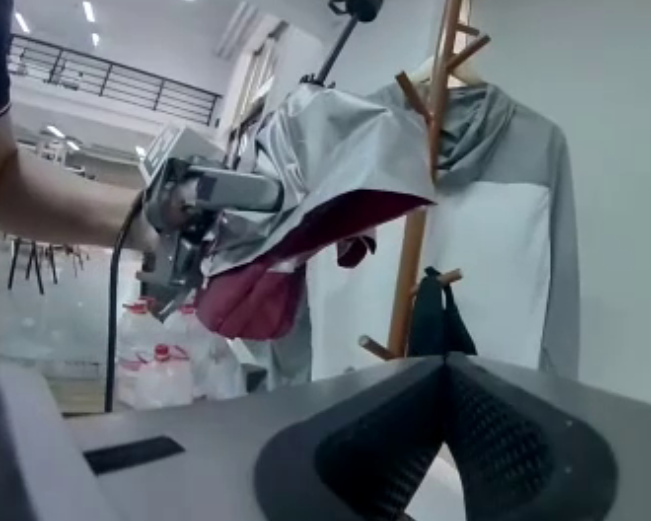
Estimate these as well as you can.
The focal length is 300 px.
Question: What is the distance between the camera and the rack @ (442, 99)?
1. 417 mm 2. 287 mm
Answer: 1.

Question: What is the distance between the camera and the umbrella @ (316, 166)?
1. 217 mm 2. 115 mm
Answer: 1.

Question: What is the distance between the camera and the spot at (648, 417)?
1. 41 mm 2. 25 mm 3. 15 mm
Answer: 1.

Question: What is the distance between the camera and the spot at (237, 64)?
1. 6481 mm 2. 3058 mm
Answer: 1.

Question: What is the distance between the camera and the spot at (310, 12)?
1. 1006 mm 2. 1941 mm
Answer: 2.

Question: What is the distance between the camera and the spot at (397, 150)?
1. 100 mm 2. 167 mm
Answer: 2.

